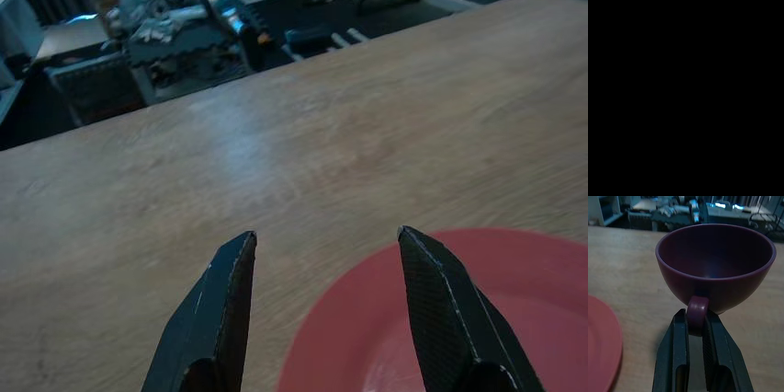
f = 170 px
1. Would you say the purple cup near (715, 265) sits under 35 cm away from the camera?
yes
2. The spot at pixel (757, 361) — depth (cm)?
18.7 cm
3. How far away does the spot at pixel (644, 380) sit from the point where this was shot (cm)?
16.1 cm
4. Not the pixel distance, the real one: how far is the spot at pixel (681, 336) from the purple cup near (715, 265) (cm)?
11.1 cm
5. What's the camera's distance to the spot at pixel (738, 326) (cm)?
22.1 cm
